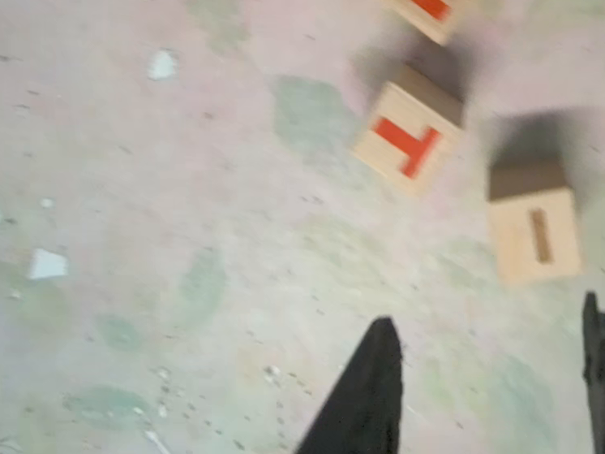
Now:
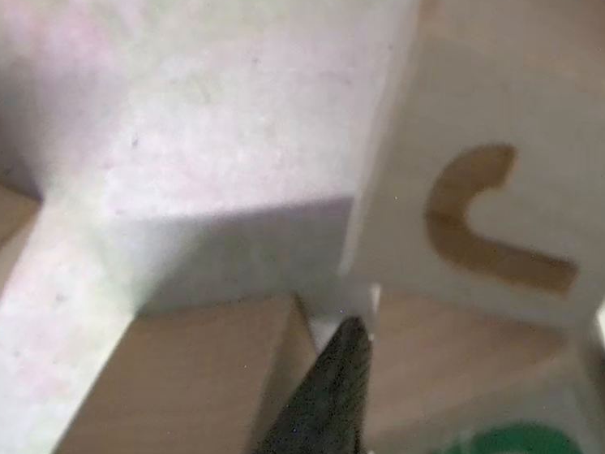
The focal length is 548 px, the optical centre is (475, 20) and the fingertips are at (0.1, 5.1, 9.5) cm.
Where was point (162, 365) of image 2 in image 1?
[514, 178]
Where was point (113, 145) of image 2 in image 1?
[497, 80]
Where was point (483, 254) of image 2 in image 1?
out of view
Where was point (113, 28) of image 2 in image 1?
[509, 31]
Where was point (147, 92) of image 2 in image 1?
[515, 57]
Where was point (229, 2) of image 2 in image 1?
[553, 20]
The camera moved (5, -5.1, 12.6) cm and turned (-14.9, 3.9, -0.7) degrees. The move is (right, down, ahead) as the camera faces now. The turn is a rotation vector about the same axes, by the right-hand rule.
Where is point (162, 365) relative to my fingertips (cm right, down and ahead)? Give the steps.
Match in image 1: (514, 178)
Lens distortion: small
With the camera's turn undone = (514, 178) rotated by (14.9, -3.9, 0.7) degrees = (475, 31)
Disparity in y = 31 − 365 = -334 px
Pixels from centre = 31 − 20 = 11 px
Depth = (focal length × move down − pixels from centre × move ahead) / disparity = (548 × (-5.1) − 11 × 12.6) / (-334) = (-2794.8 − 138.6) / (-334) = -2933.4 / (-334) = 8.8 cm
Right of the camera ≈ -5.0 cm
Down from the camera ≈ 5.2 cm
From the fingertips = (right, down, depth) − fingertips = (-5.0, 5.2, 8.8) − (0.1, 5.1, 9.5) = (-5.1, 0.1, -0.7) cm
Between the fingers? no
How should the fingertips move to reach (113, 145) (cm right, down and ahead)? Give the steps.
Match in image 1: (497, 80)
Lens distortion: small
With the camera's turn undone = (497, 80) rotated by (14.9, -3.9, 0.7) degrees = (460, -63)
Disparity in x = 460 − 113 = 347 px
Pixels from centre = 460 − 475 = -15 px
Depth = (focal length × move right − pixels from centre × move ahead) / disparity = (548 × 5 − (-15) × 12.6) / 347 = (2740 − (-189)) / 347 = 2929 / 347 = 8.4 cm
Right of the camera = (x − centre x) × depth / focal length = (113 − 475) × 8.4 / 548 = -5.5 cm
Down from the camera = (y − centre y) × depth / focal length = (145 − 20) × 8.4 / 548 = 1.9 cm
From the fingertips = (right, down, depth) − fingertips = (-5.5, 1.9, 8.4) − (0.1, 5.1, 9.5) = (-5.6, -3.2, -1.1) cm
Between the fingers? no
